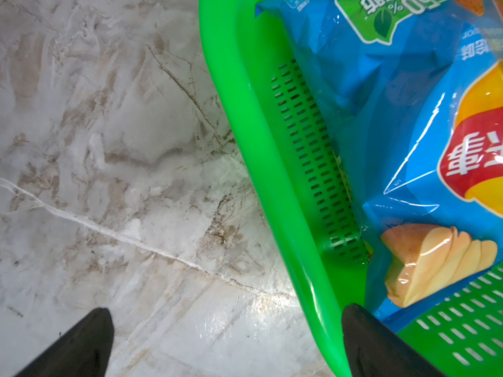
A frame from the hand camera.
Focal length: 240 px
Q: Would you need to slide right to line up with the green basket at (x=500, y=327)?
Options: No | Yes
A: Yes
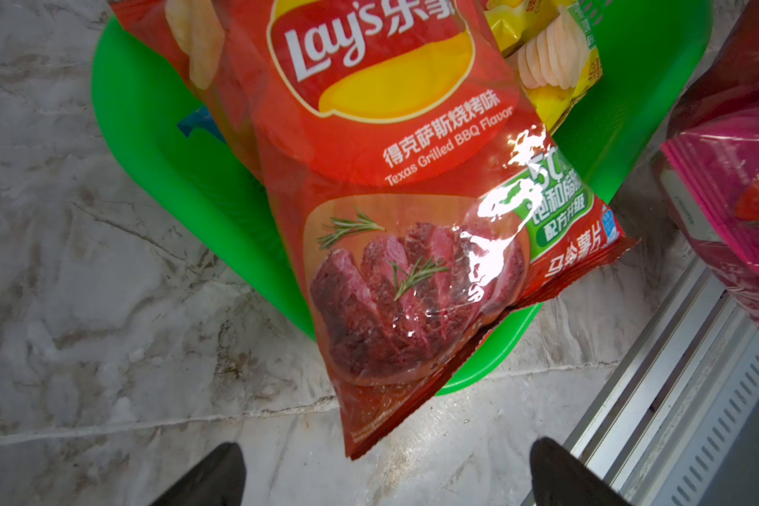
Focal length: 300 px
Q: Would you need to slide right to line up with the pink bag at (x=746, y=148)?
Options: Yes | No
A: Yes
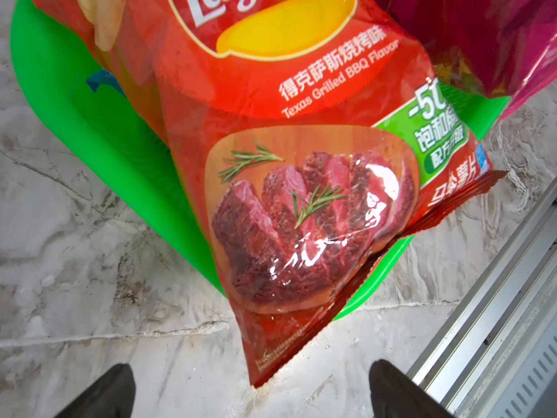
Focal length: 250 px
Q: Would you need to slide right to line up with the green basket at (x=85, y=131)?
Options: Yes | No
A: No
